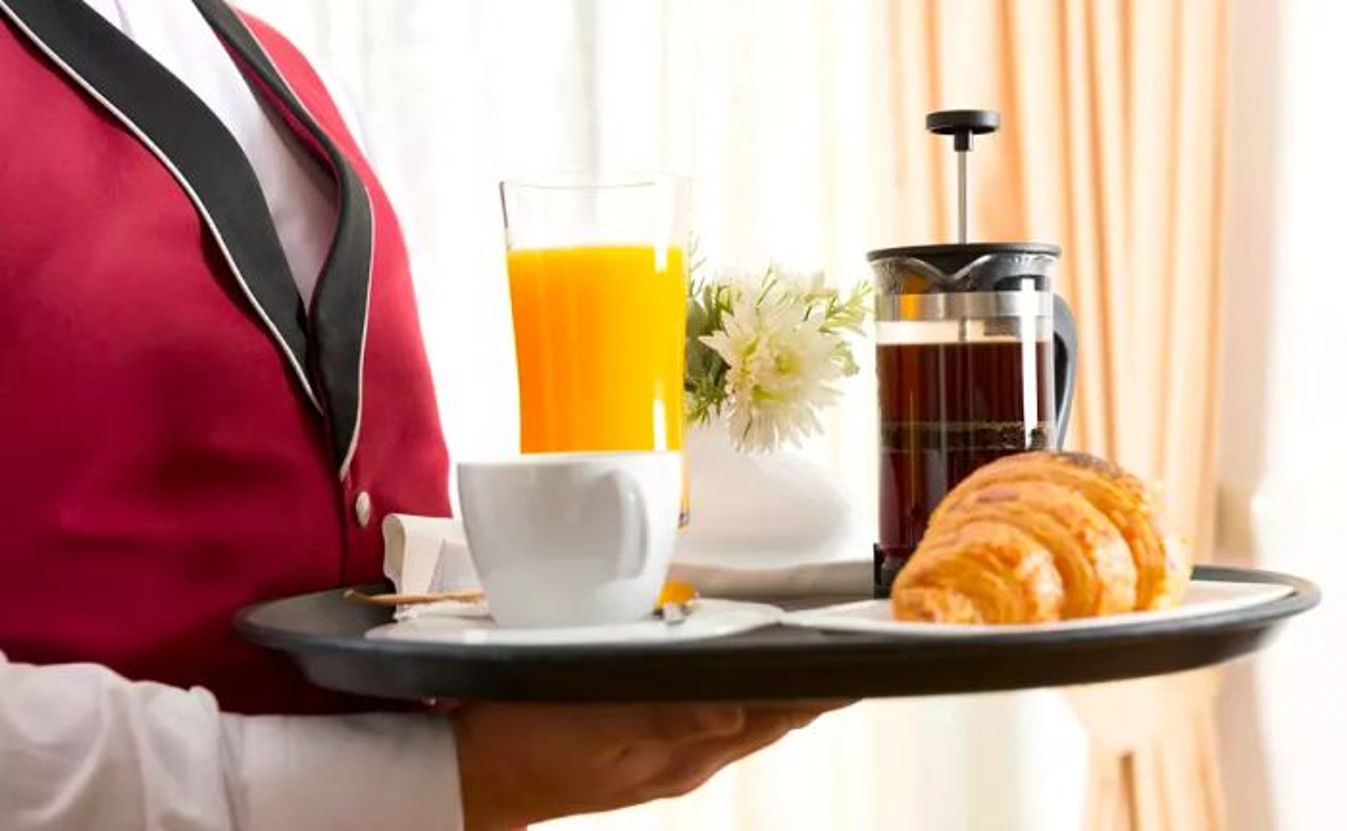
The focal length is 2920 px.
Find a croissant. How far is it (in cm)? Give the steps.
Position in the image: (1040, 545)
Edges: (901, 572), (1174, 545)
Size in the image = √((1174 − 901)² + (572 − 545)²) = 274 px
Actual size ≈ 10.0 cm
Distance from the camera = focal length × actual size ÷ size in the image = 2920 × 10.0 ÷ 274 = 106.6 cm
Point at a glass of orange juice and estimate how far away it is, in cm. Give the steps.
Position in the image: (599, 310)
Edges: (593, 177), (603, 449)
Size in the image = √((603 − 593)² + (449 − 177)²) = 272 px
Actual size ≈ 11.9 cm
Distance from the camera = focal length × actual size ÷ size in the image = 2920 × 11.9 ÷ 272 = 127.8 cm
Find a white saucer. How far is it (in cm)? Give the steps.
Position in the image: (886, 624)
Edges: (786, 624), (1290, 593)
Size in the image = √((1290 − 786)² + (624 − 593)²) = 505 px
Actual size ≈ 18.9 cm
Distance from the camera = focal length × actual size ÷ size in the image = 2920 × 18.9 ÷ 505 = 109.3 cm
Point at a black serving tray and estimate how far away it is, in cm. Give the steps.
Position in the image: (759, 658)
Edges: (243, 635), (1313, 604)
Size in the image = √((1313 − 243)² + (635 − 604)²) = 1070 px
Actual size ≈ 36.0 cm
Distance from the camera = focal length × actual size ÷ size in the image = 2920 × 36.0 ÷ 1070 = 98.2 cm
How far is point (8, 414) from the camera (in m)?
1.135
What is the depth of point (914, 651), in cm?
97.5
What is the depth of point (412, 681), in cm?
100.5
